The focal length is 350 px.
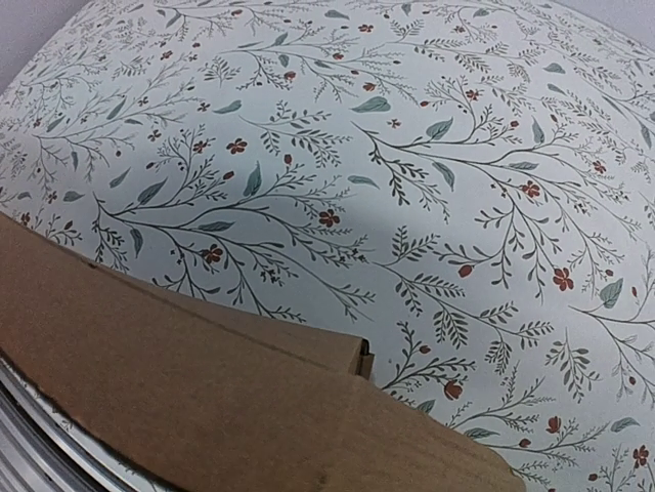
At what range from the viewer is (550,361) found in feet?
0.645

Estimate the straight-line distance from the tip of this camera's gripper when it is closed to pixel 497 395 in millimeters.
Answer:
153

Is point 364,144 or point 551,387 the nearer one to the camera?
point 551,387

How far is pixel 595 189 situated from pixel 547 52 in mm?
189

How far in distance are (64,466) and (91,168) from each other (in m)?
0.279

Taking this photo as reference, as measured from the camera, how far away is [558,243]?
227 millimetres

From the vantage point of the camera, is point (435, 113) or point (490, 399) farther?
point (435, 113)

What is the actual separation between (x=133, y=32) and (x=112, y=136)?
21.9cm

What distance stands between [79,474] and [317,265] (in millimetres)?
263

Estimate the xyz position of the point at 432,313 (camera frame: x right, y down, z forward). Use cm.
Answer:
(6.7, 4.5, 21.7)

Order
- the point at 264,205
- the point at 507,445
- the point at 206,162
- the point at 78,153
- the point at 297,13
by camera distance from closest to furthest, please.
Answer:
the point at 507,445 → the point at 264,205 → the point at 206,162 → the point at 78,153 → the point at 297,13

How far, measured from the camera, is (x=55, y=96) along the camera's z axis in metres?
0.354

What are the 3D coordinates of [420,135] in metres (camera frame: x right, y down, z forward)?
(0.075, -0.088, 0.270)

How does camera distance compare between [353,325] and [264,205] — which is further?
[264,205]

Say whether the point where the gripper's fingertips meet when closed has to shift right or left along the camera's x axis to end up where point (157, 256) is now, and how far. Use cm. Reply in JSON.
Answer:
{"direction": "left", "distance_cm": 13.4}

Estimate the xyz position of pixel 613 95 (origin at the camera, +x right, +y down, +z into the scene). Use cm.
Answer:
(32.7, -17.0, 28.3)

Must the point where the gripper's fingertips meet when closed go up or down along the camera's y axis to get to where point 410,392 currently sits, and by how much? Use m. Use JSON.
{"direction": "down", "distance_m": 0.039}

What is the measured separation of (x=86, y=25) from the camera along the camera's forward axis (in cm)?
43.2

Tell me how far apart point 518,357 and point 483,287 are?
2.12 inches

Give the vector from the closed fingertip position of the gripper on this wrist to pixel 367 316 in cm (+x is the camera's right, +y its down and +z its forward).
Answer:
(2.4, -0.6, 12.7)

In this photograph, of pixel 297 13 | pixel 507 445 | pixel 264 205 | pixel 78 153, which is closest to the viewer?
pixel 507 445

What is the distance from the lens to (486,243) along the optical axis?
9.13 inches

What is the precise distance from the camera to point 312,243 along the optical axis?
242mm

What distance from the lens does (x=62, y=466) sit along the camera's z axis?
18.7 centimetres

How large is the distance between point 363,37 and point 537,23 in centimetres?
24.5

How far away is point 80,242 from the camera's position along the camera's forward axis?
0.259 metres

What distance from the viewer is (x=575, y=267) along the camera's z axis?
0.718 ft
